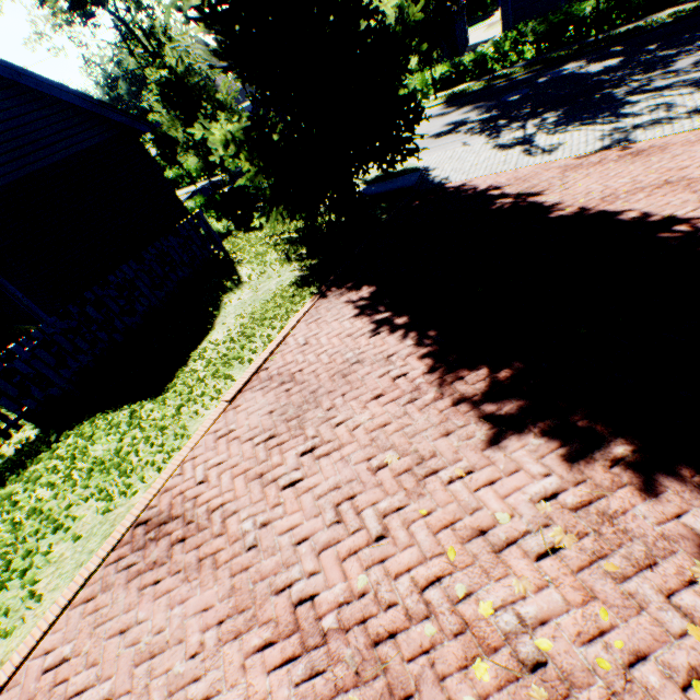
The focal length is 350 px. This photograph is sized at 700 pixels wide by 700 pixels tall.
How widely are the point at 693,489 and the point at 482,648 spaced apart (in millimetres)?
1945

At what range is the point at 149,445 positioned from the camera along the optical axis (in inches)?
215

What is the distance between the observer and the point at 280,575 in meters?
3.19

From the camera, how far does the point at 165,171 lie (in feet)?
182

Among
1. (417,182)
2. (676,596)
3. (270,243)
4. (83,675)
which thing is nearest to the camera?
(676,596)

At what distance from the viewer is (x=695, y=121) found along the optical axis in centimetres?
845

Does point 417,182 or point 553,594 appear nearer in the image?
point 553,594

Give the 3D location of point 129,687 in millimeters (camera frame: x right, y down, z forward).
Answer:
(-1848, 2830, 2936)

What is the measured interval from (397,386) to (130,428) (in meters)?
4.61

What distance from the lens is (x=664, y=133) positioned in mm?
8609

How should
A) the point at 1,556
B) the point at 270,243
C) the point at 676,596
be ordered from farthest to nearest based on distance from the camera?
the point at 270,243, the point at 1,556, the point at 676,596

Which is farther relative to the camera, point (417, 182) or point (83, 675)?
point (417, 182)

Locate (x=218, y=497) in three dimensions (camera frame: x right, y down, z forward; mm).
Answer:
(-1558, 1739, 4137)

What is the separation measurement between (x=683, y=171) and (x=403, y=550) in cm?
874

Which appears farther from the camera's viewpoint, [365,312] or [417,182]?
[417,182]

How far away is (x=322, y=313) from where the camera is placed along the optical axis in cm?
688

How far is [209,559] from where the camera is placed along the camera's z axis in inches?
140

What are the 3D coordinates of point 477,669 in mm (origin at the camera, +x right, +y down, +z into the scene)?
(828, 2078, 2273)

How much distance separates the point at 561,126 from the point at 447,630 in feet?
46.2

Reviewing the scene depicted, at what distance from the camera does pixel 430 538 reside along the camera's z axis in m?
2.97

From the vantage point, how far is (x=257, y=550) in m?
3.45

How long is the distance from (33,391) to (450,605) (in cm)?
821

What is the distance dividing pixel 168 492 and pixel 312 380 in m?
2.36
